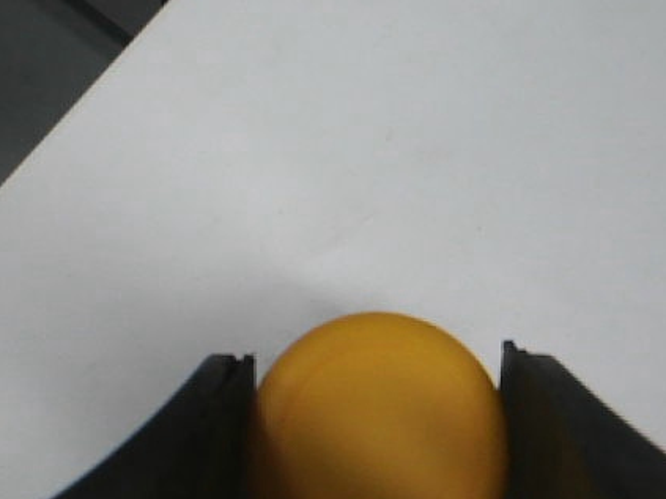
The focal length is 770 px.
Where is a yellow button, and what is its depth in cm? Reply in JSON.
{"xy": [378, 454], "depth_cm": 11.1}
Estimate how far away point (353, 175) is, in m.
0.196
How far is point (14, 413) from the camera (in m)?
0.174
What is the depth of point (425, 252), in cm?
19.5
